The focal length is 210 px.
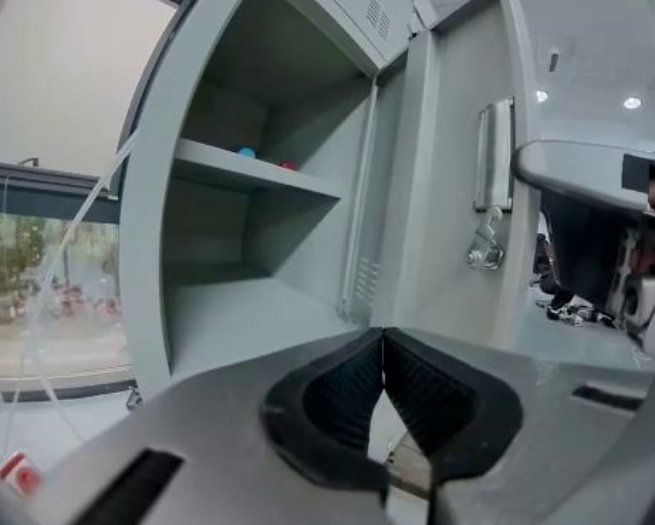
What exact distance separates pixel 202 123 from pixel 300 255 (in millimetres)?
411

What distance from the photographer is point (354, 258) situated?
335 millimetres

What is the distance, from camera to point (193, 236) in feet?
1.708

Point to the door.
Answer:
[456,191]

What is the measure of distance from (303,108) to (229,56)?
0.198 meters

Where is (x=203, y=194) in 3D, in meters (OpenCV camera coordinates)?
(-0.318, -0.159, 0.510)

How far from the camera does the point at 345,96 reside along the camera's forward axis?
1.129 ft

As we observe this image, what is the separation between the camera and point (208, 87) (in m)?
0.413

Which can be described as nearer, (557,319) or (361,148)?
(361,148)

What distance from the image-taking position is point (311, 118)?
1.354 ft

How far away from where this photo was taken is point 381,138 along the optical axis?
28.7 centimetres

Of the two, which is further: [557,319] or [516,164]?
[557,319]

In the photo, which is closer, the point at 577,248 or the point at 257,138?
the point at 577,248

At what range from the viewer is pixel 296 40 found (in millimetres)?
237

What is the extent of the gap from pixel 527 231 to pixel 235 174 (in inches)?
11.80

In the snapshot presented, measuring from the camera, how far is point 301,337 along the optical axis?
0.279 m

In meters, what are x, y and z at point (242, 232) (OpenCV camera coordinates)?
(-0.243, -0.079, 0.609)

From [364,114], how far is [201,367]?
1.371 ft
